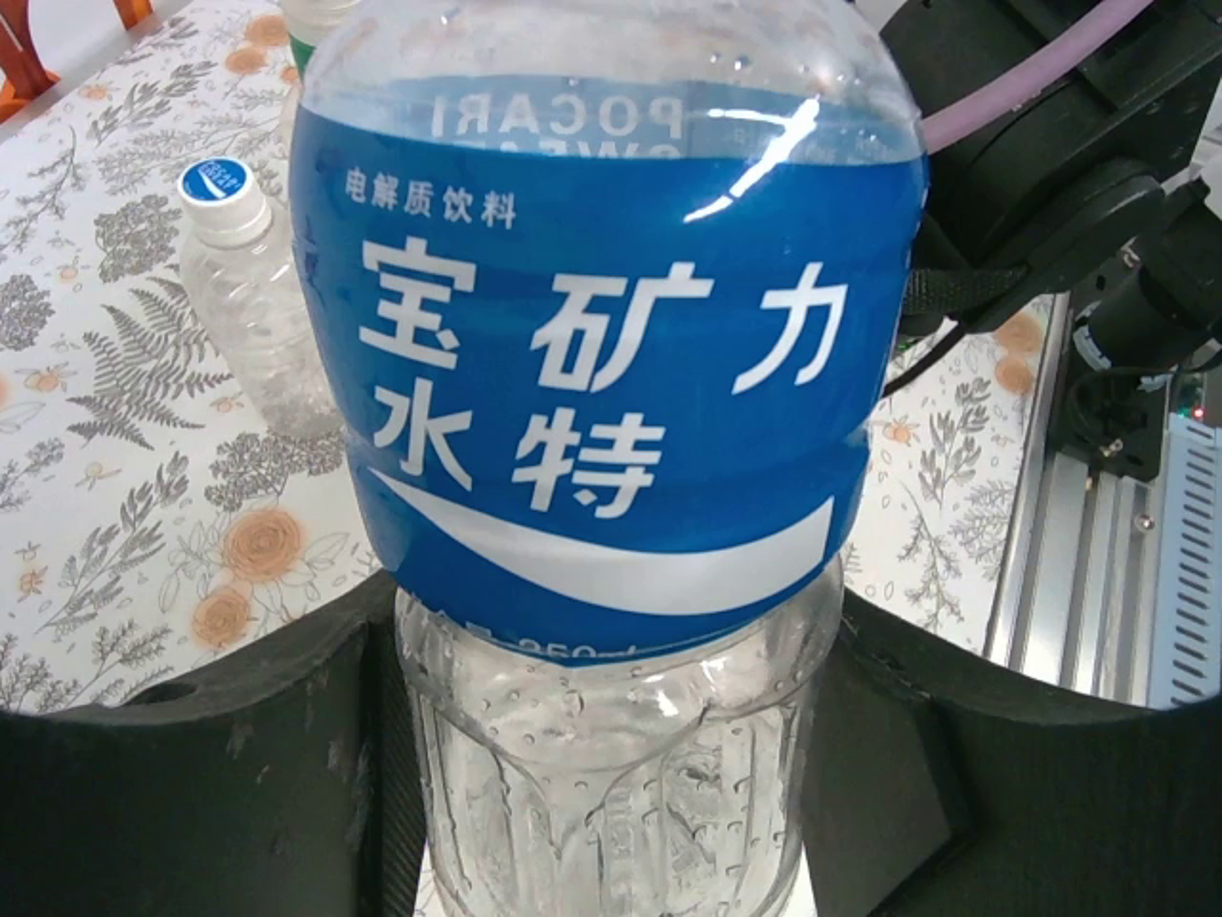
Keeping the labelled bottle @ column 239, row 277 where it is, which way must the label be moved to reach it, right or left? Left.
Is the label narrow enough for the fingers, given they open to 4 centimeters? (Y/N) N.
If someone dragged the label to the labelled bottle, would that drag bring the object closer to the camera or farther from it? Farther.
